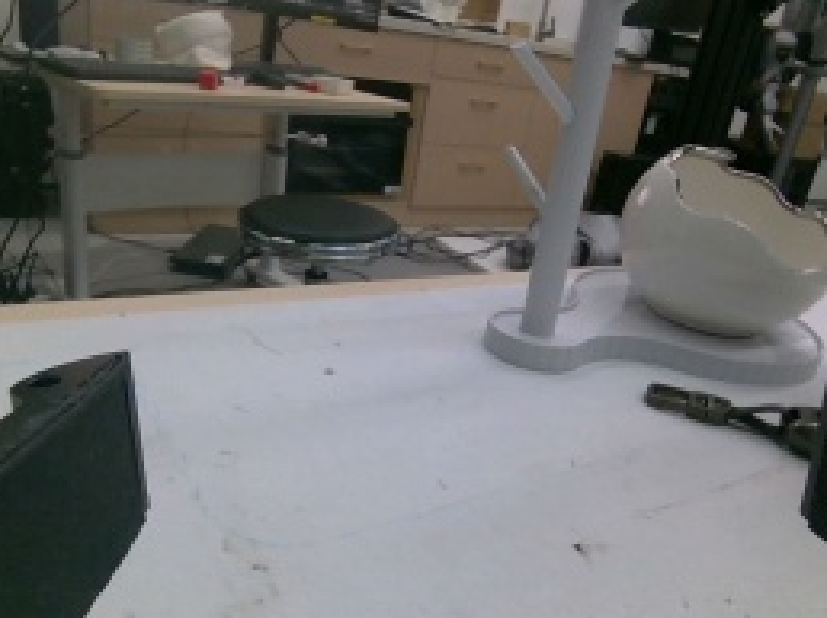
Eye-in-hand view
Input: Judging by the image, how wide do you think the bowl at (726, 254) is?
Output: 0.13 metres.
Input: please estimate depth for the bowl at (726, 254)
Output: 0.40 metres.
